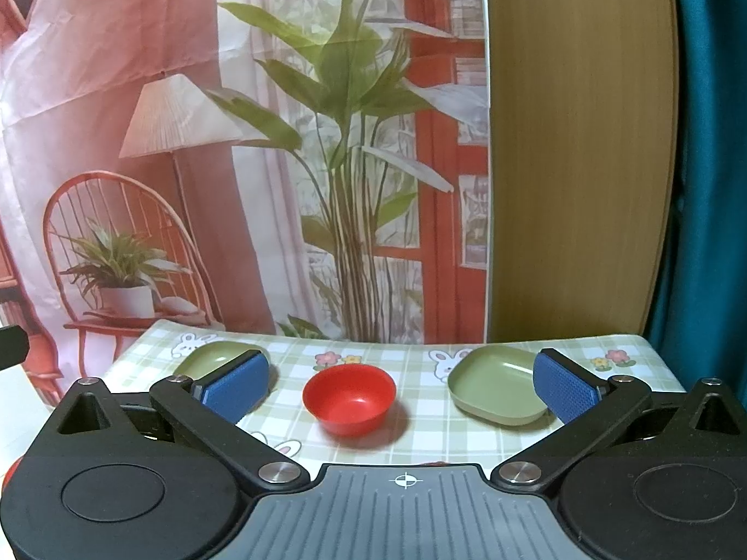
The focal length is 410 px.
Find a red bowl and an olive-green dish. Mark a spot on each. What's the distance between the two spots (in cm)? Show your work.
Red bowl: pixel (351, 399), depth: about 52.5 cm
Olive-green dish: pixel (491, 384), depth: about 55.2 cm
Difference across the image: about 19.5 cm
Depth difference = 55.2 - 52.5 = 2.7 cm
Straight-line distance = sqrt(difference across the image^2 + depth difference^2) = sqrt(19.5^2 + 2.7^2) = 19.7 cm
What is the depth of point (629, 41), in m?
0.493
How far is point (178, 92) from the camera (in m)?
0.538
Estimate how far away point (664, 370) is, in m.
0.535
